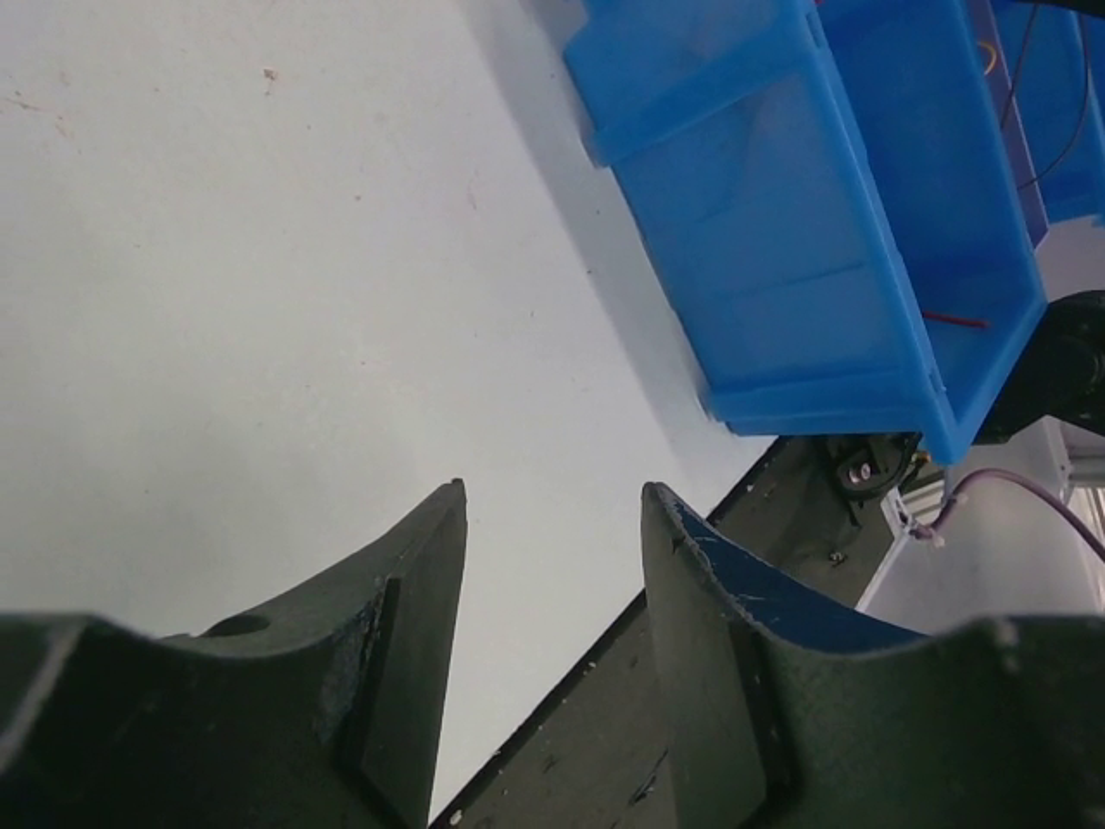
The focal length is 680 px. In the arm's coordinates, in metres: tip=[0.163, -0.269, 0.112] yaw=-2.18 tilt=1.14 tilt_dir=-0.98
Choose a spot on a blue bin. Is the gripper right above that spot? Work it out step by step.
Blue bin: pixel (812, 225)
Where the gripper would land: (365, 504)
Gap right in the image: about 0.140 m
Gap up in the image: about 0.106 m
Image right, in the arm's axes = (cos(yaw), sin(yaw)) = (cos(-2.18), sin(-2.18)) = (-0.572, -0.820)
Image up, in the arm's axes = (-sin(yaw), cos(yaw)) = (0.820, -0.572)
Move = gap right * image right + gap up * image up = 0.140 * (-0.572, -0.820) + 0.106 * (0.820, -0.572) = (0.007, -0.175) m
New position = tip + move = (0.163, -0.269) + (0.007, -0.175) = (0.170, -0.444) m
Distance to move = sqrt(0.007^2 + (-0.175)^2) = 0.175 m
Lined up (within 0.02 m)? 0.175 >= 0.02, so no
